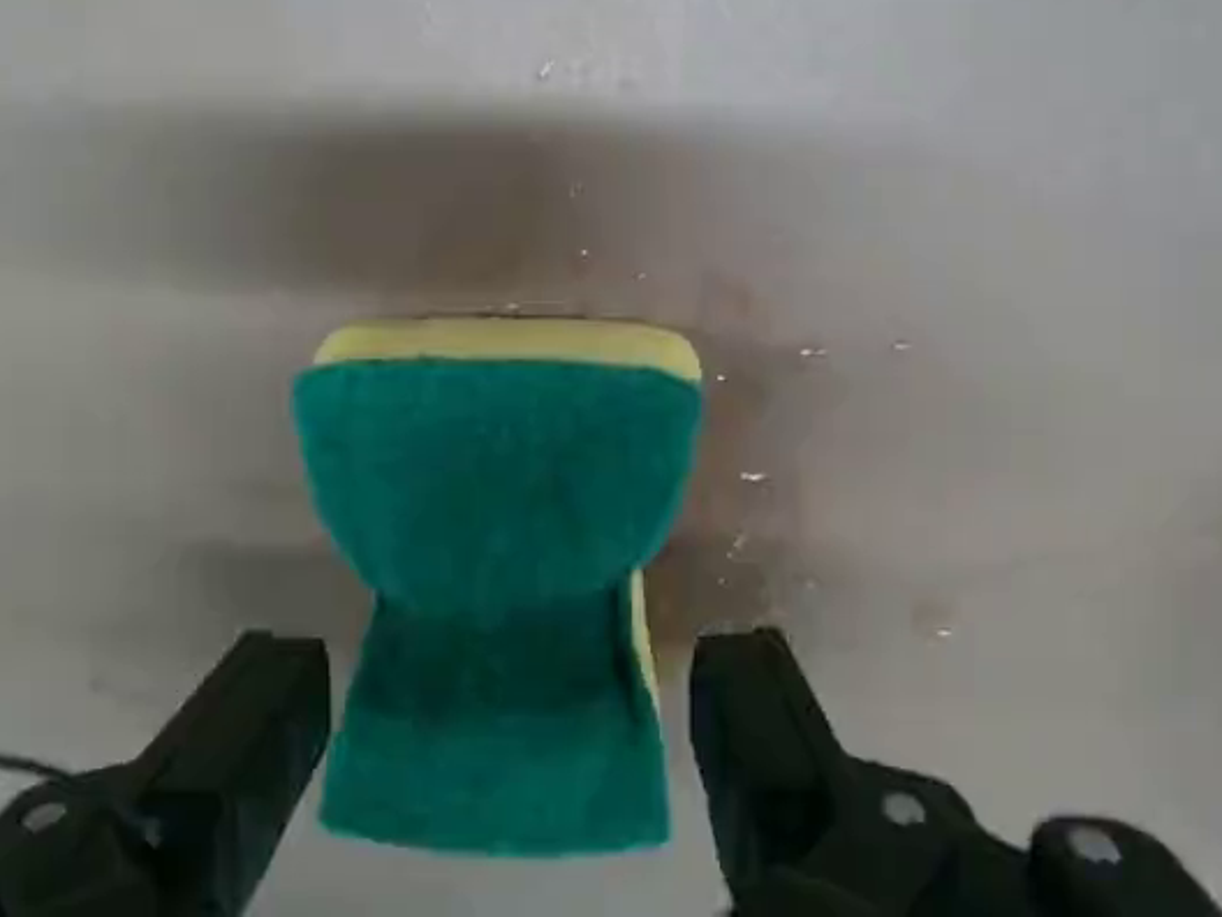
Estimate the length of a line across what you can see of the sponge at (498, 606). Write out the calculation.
True span ≈ 10.2 cm
Edge pixels: (498, 318), (498, 855)
Apparent span = 855 - 318 = 537 px
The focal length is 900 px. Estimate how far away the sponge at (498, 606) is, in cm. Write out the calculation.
Distance from the camera = focal length * true span / apparent span = 900 * 10.2 / 537 = 17.1 cm
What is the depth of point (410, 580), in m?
0.156
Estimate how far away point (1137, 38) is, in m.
0.161
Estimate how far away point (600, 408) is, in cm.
14.6
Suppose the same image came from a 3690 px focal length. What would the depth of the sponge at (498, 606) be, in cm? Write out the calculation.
Distance from the camera = focal length * true span / apparent span = 3690 * 10.2 / 537 = 70.1 cm
